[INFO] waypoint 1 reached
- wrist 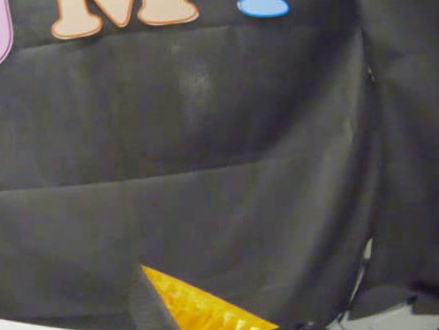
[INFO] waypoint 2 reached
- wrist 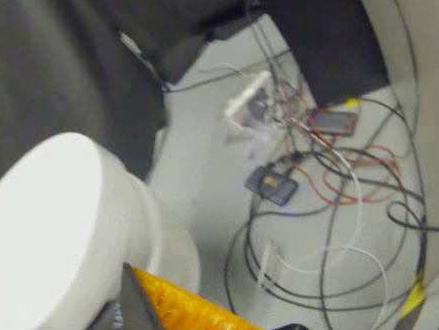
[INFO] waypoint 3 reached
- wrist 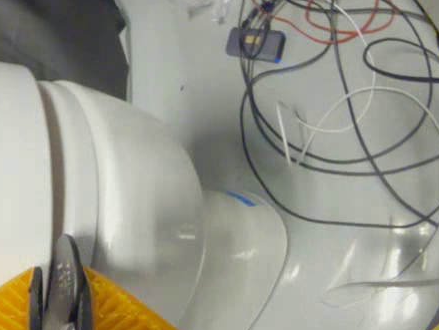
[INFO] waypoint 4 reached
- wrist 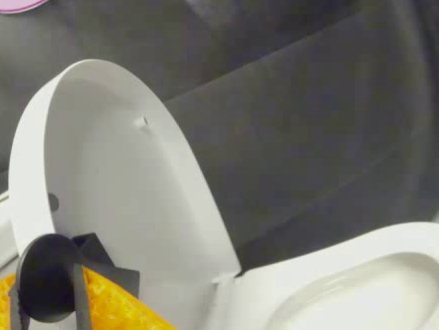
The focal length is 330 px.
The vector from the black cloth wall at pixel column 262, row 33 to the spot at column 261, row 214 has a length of 43.0 cm.
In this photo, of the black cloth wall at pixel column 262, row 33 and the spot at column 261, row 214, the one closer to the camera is the black cloth wall at pixel column 262, row 33.
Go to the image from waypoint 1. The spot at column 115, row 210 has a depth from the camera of 69.5 cm.
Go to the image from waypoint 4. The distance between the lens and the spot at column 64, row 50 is 52.5 cm.
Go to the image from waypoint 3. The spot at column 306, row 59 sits 43.6 cm from the camera.
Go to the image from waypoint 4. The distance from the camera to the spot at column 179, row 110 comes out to 62.6 cm.
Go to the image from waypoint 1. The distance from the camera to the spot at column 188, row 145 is 73.0 cm.
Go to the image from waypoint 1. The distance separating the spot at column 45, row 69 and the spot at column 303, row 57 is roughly 63.4 cm.
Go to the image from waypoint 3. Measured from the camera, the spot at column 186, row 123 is 58.5 cm away.
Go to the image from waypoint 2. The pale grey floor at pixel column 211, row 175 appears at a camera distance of 75.5 cm.
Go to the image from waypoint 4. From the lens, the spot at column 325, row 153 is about 75.0 cm away.
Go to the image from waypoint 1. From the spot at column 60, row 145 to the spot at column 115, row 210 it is 21.0 cm.
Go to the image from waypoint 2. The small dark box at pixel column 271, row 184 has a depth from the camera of 63.7 cm.
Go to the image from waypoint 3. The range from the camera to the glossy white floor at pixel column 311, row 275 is 37.6 cm.
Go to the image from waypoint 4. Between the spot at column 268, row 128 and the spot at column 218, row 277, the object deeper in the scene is the spot at column 268, row 128.
